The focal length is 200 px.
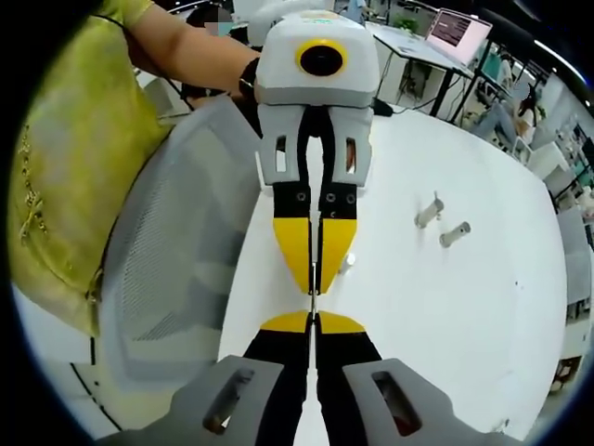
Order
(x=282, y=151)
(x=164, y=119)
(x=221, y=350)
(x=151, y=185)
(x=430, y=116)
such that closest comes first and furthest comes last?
1. (x=282, y=151)
2. (x=151, y=185)
3. (x=221, y=350)
4. (x=430, y=116)
5. (x=164, y=119)

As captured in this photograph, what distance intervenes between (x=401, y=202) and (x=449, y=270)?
151mm

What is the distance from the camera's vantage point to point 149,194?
0.598 feet

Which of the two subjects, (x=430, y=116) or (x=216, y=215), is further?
(x=430, y=116)

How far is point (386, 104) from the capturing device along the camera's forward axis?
1.360 feet

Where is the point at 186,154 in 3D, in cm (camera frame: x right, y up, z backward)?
(-16.7, 9.7, -22.0)

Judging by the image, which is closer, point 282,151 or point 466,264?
point 282,151

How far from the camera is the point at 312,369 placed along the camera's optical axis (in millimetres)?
213

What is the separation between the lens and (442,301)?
24.4 centimetres

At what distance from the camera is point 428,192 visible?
0.328 meters

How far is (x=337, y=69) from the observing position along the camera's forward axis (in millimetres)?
81

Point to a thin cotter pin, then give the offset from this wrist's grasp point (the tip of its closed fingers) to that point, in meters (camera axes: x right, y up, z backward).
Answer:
(314, 288), offset (0.000, 0.023, 0.009)

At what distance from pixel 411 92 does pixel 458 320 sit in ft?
8.264

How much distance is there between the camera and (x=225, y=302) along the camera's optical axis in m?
0.302

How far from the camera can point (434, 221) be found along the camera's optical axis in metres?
0.302

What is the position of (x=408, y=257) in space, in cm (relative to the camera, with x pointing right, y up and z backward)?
(15.9, -5.1, -27.7)

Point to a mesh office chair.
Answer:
(175, 251)

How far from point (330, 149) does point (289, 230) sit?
0.064 metres

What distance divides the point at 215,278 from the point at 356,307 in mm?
221
